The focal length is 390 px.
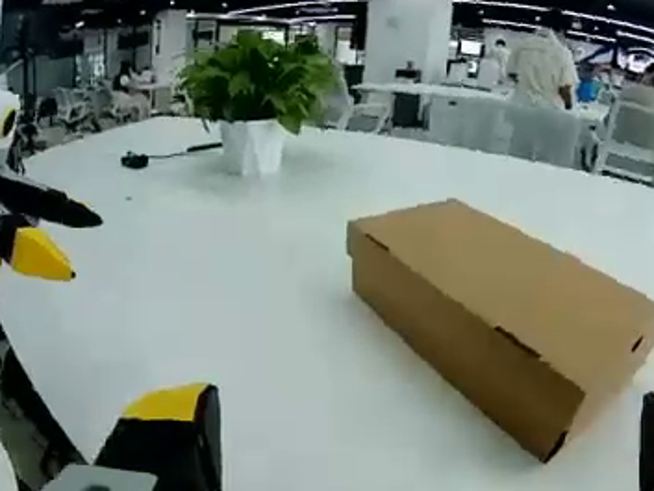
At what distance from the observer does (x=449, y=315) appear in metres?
0.28

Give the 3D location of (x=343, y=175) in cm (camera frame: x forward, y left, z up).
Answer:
(72.9, -3.0, 13.3)

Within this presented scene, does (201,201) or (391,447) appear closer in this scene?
(391,447)

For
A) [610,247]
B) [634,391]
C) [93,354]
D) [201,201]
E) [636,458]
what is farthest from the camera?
[201,201]

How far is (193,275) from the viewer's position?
0.46 metres

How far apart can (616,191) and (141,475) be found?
0.92 metres

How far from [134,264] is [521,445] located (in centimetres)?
47.7

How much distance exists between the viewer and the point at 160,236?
533 mm

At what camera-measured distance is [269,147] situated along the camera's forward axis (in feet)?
2.39

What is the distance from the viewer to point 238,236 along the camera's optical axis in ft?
1.75

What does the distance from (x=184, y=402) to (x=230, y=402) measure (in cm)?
22.0

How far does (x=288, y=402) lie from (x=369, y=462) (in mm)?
83

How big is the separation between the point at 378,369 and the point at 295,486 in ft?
0.43

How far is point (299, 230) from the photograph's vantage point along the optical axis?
0.55 metres

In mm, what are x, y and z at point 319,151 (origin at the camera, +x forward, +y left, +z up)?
(865, 20, 212)

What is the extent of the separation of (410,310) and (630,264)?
38.3 cm

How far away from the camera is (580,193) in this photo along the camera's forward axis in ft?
2.19

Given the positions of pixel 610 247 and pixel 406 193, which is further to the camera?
pixel 406 193

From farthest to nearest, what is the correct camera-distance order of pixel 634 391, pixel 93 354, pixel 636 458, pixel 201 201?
pixel 201 201, pixel 93 354, pixel 634 391, pixel 636 458

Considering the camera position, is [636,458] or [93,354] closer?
[636,458]

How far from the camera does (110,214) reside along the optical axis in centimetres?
59.4

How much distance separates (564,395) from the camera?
0.20 m

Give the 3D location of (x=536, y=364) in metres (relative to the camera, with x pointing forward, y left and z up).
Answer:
(0.211, -0.127, -0.078)
